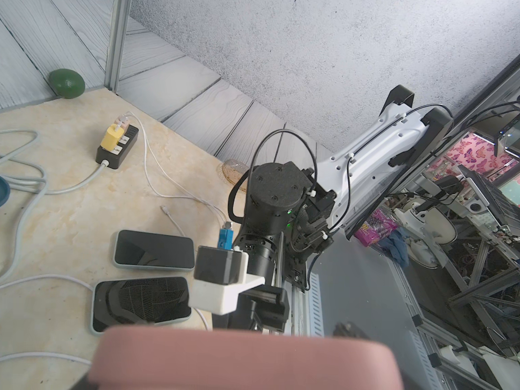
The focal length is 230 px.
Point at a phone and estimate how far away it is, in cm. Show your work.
Pixel: (142, 250)
Edge pixels: (153, 268), (155, 233)
Span in the image = √((155 - 153)² + (268 - 233)²) = 35 px
Actual span ≈ 6.5 cm
Depth = focal length × actual span / span in the image = 230 × 6.5 / 35 = 42.7 cm
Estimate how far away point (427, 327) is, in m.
0.69
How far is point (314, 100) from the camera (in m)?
0.71
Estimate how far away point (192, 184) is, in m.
0.61
